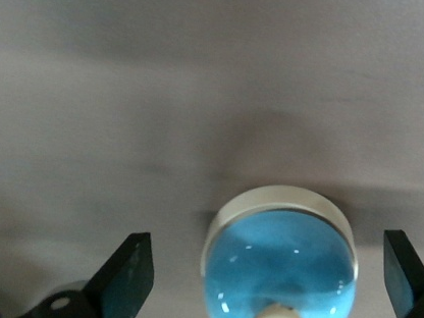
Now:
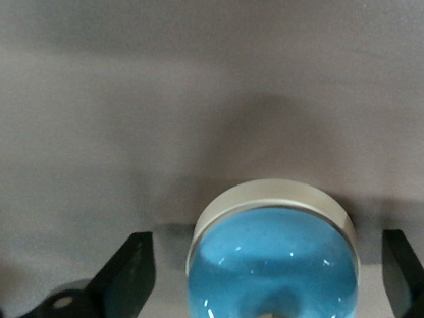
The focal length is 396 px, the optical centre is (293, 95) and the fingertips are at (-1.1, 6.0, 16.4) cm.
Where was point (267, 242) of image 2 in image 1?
[275, 241]
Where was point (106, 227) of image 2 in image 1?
[122, 216]
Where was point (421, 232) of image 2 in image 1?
[411, 232]
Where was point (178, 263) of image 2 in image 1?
[194, 257]
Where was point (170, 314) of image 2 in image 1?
[187, 305]
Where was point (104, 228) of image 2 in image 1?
[120, 217]
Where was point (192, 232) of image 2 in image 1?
[206, 230]
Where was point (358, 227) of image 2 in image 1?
[354, 226]
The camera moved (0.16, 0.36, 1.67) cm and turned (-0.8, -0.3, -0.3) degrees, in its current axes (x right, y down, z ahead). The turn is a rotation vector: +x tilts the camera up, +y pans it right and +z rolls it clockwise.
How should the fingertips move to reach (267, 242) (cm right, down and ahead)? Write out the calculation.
In image 1: (275, 241)
Lens distortion: small
Corrected for the turn = (275, 241) rotated by (0.8, 0.3, 0.3) degrees = (276, 235)
Shift in x = 276 - 267 = 9 px, too small to triangulate
Depth by eye ≈ 11.7 cm
Right of the camera = (x - centre x) * depth / focal length = (267 - 293) * 11.7 / 396 = -0.8 cm
Down from the camera = (y - centre y) * depth / focal length = (242 - 95) * 11.7 / 396 = 4.3 cm
Offset = (right, down, depth) - fingertips = (-0.8, 4.3, 11.7) - (-1.1, 6.0, 16.4) = (0.3, -1.7, -4.7) cm
Would the fingertips close on that exact spot? no
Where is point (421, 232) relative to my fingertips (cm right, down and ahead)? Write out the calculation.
In image 1: (411, 232)
Lens distortion: small
Corrected for the turn = (411, 232) rotated by (0.8, 0.3, 0.3) degrees = (412, 227)
Shift in x = 412 - 421 = -9 px, too small to triangulate
Depth by eye ≈ 14.4 cm
Right of the camera = (x - centre x) * depth / focal length = (421 - 293) * 14.4 / 396 = 4.7 cm
Down from the camera = (y - centre y) * depth / focal length = (232 - 95) * 14.4 / 396 = 5.0 cm
Offset = (right, down, depth) - fingertips = (4.7, 5.0, 14.4) - (-1.1, 6.0, 16.4) = (5.8, -1.0, -2.0) cm
Would the fingertips close on that exact spot? no
